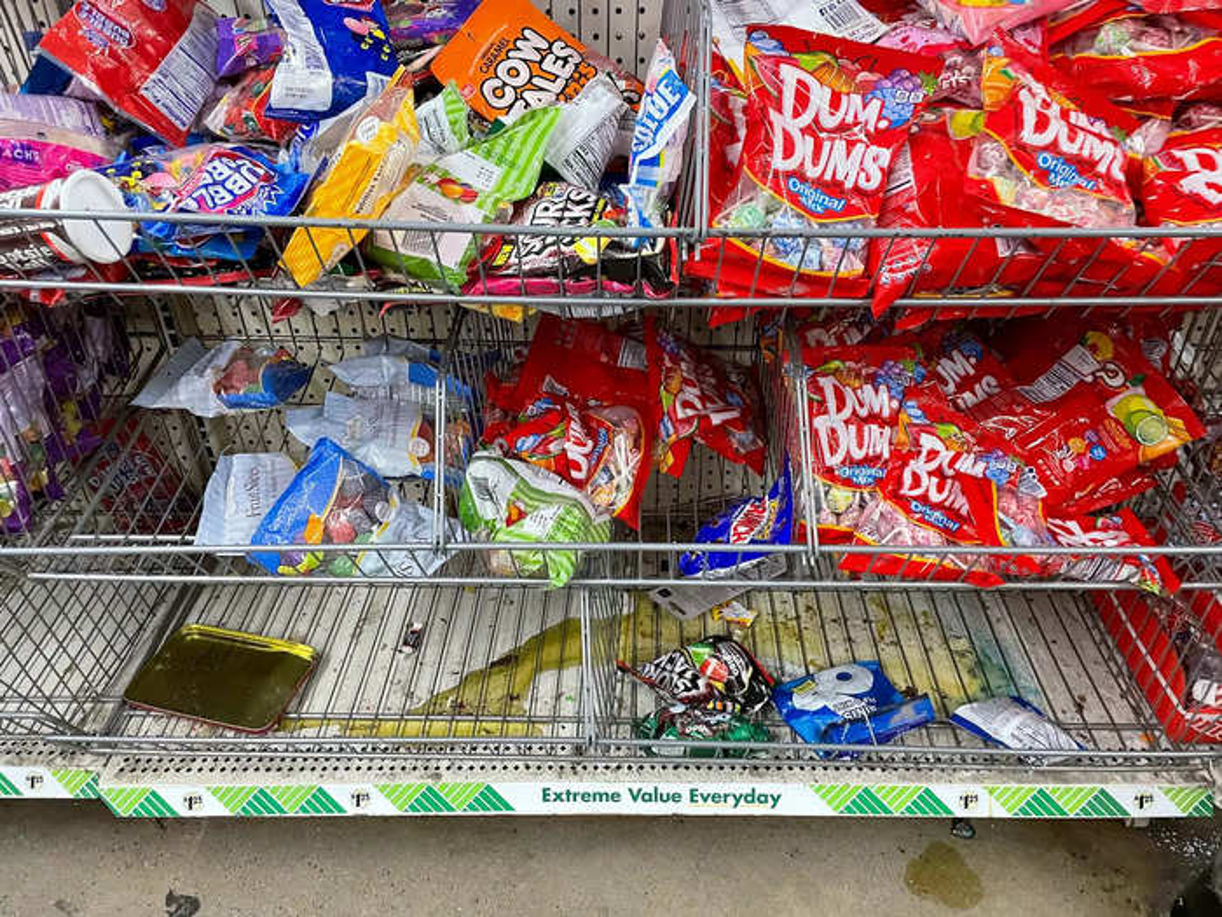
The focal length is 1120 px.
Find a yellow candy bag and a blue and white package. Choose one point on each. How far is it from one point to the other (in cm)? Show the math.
Yellow candy bag: at (358, 180), depth ≈ 102.7 cm
Blue and white package: at (206, 196), depth ≈ 108.0 cm
Offset across the image ≈ 15.9 cm
Depth offset = 108.0 - 102.7 = 5.3 cm
Total distance = √(offset across the image² + depth offset²) = √(15.9² + 5.3²) = 16.8 cm
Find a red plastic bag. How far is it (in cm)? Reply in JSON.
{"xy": [810, 159], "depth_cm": 107.2}
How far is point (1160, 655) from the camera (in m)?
1.475
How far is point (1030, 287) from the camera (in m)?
1.091
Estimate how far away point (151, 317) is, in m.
1.586
